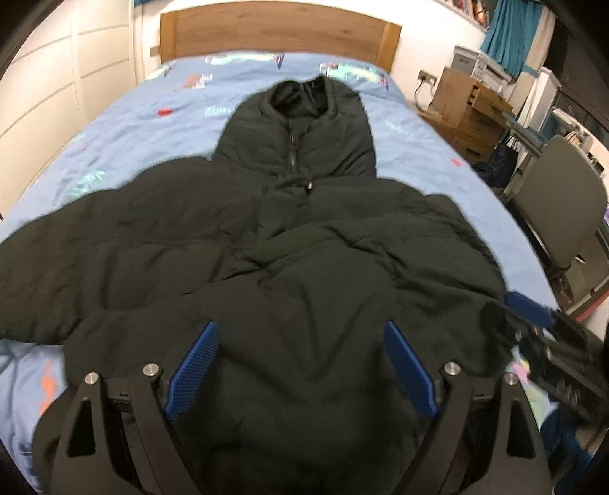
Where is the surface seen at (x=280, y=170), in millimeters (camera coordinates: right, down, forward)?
(-27, -117, 301)

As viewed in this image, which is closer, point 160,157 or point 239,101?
point 160,157

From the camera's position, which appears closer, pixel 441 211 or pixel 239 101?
pixel 441 211

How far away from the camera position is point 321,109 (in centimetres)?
43.9

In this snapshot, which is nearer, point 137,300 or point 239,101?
point 137,300

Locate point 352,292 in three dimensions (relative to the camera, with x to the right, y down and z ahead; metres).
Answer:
(0.035, 0.024, 0.152)

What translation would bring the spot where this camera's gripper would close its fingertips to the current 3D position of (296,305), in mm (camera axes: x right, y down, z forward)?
(-2, -4, 20)

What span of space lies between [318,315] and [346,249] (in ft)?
0.191

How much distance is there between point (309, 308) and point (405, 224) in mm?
118

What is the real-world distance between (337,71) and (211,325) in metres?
1.247

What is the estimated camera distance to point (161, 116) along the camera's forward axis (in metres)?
0.482

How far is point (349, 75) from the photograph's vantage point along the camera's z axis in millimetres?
877

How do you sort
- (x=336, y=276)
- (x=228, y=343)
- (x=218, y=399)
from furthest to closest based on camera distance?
(x=336, y=276) → (x=228, y=343) → (x=218, y=399)

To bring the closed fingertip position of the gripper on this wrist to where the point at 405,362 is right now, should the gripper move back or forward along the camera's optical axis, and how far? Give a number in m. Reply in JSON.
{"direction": "back", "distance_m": 0.049}

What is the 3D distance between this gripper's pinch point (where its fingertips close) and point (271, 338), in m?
0.023

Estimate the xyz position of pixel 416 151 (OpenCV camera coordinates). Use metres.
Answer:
(0.305, -0.277, 0.515)

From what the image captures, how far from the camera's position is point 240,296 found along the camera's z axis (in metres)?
0.156

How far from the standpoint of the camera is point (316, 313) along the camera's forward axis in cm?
14.4

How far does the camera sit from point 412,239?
7.16 inches

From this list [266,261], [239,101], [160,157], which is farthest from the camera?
[239,101]

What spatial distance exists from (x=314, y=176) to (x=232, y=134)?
0.514 ft

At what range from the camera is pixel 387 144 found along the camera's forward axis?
499 millimetres

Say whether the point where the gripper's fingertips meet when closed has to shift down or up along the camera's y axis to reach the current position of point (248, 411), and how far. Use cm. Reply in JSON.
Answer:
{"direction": "down", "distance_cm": 5.1}

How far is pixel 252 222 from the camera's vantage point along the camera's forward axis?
244 millimetres

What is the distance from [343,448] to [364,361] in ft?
0.180

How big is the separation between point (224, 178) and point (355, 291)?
0.213m

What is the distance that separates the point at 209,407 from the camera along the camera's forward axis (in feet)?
0.344
